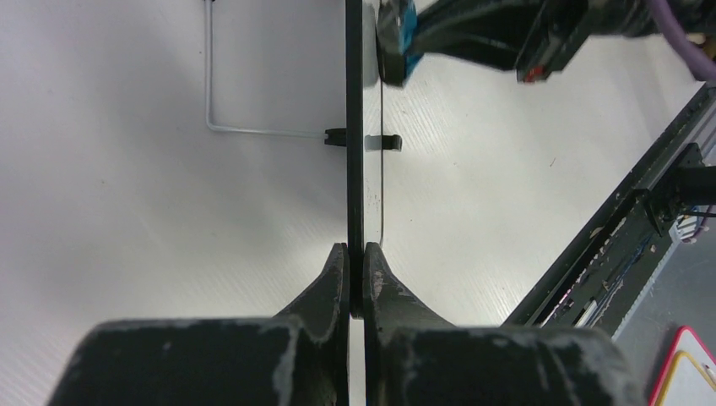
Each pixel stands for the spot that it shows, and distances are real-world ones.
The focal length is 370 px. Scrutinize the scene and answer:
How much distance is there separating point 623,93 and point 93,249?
27.09 inches

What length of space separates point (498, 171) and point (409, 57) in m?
0.218

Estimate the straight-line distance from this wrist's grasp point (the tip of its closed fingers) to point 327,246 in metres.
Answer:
0.179

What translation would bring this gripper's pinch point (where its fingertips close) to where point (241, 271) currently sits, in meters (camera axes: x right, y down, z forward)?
(-0.096, 0.035, 0.141)

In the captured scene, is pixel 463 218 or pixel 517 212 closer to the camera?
pixel 463 218

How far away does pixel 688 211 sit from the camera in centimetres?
60.0

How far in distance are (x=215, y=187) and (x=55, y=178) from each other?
0.099 metres

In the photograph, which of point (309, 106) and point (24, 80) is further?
point (309, 106)

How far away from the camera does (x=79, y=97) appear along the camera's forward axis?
0.245m

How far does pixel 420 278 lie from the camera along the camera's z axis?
0.370 metres

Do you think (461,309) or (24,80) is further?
(461,309)

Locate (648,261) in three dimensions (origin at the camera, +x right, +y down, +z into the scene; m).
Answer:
(0.445, 0.090, 0.565)

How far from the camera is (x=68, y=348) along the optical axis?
0.785ft

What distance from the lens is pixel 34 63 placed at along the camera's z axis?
0.234 m

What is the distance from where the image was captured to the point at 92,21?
0.249m

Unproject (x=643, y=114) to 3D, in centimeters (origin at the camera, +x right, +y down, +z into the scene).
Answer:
(45.0, -14.4, 58.0)

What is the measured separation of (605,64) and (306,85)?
18.54 inches

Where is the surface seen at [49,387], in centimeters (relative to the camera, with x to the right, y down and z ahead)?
(-20.3, 11.9, 23.4)

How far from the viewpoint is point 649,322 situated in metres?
0.566

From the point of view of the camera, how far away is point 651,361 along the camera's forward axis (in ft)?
1.861

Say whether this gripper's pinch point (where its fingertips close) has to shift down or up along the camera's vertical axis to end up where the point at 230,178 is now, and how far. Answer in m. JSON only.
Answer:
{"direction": "up", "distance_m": 0.039}

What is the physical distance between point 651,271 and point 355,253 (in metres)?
0.643

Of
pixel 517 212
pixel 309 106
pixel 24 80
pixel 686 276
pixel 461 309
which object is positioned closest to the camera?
pixel 24 80

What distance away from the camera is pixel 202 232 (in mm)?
278

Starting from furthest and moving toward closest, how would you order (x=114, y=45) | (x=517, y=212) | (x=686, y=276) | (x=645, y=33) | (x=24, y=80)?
1. (x=686, y=276)
2. (x=517, y=212)
3. (x=114, y=45)
4. (x=24, y=80)
5. (x=645, y=33)

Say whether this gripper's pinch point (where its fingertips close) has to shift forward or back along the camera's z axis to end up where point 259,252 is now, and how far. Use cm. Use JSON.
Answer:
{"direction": "forward", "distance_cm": 14.8}

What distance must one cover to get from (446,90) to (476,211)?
13.6 centimetres
